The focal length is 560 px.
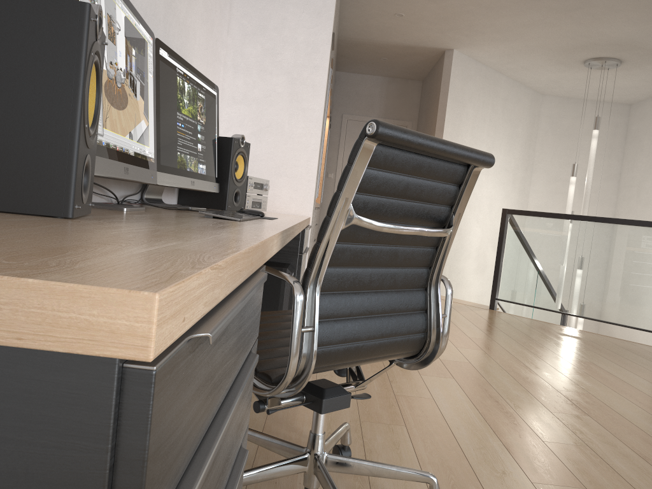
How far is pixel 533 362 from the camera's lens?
352 centimetres

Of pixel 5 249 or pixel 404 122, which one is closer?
pixel 5 249

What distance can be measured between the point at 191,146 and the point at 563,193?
693 centimetres

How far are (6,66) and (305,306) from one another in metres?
0.68

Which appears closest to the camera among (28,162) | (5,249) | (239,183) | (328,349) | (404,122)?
(5,249)

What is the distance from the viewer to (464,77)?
641 cm

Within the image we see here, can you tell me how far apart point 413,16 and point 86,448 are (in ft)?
18.3

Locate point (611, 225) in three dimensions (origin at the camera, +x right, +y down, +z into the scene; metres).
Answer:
(2.44, -0.16, 4.83)

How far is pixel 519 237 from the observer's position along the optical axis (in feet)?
17.8

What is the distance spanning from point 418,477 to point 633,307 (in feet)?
13.0

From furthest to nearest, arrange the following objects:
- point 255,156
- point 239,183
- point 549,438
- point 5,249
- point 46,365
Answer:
point 255,156 → point 239,183 → point 549,438 → point 5,249 → point 46,365

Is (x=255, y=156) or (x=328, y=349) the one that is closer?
(x=328, y=349)

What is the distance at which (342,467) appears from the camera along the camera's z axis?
1.49 metres

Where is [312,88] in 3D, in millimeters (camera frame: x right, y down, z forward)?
(-76, -907, 3290)

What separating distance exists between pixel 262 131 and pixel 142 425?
3.07 m

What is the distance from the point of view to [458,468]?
188 cm

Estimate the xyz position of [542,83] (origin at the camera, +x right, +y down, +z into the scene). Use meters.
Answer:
(2.77, -2.06, 7.23)

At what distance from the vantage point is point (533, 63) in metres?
6.39

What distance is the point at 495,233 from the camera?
734cm

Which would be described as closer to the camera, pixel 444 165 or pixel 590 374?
pixel 444 165

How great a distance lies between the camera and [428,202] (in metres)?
1.37

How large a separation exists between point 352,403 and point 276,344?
1.06 metres

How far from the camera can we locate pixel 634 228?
15.4 ft
